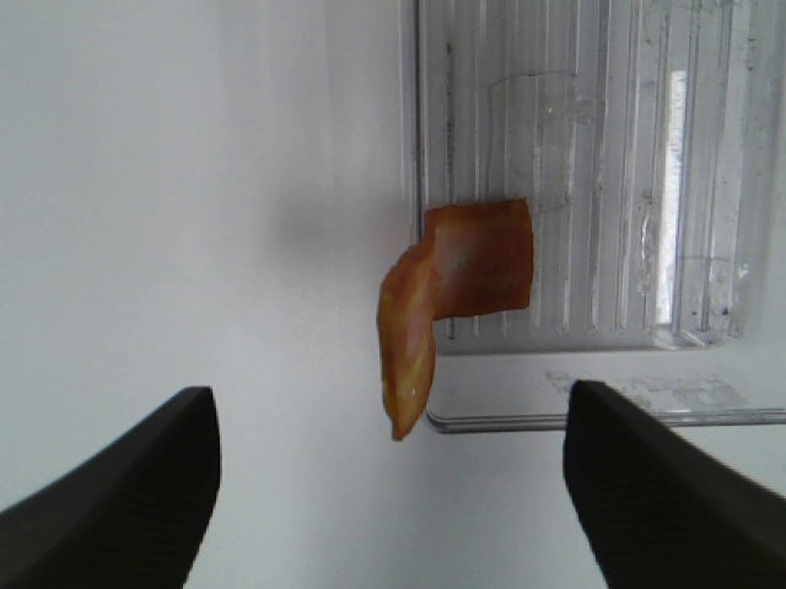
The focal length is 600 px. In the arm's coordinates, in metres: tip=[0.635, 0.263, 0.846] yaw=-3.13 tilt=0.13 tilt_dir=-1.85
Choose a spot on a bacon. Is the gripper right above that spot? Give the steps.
Bacon: pixel (447, 288)
Going straight down, the gripper lands at: (385, 380)
Error right in the image ≈ 0.028 m
Error up in the image ≈ -0.001 m
Image right, in the arm's axes = (cos(yaw), sin(yaw)) = (cos(-3.13), sin(-3.13)) = (-1.000, -0.012)
Image up, in the arm's axes = (-sin(yaw), cos(yaw)) = (0.012, -1.000)
Move = error right × image right + error up × image up = 0.028 × (-1.000, -0.012) + (-0.001) × (0.012, -1.000) = (-0.028, 0.001) m
New position = tip + move = (0.635, 0.263) + (-0.028, 0.001) = (0.607, 0.264) m
Length of the move = √((-0.028)² + 0.001²) = 0.028 m
Lined up (within 0.02 m)? 0.028 ≥ 0.02, so no
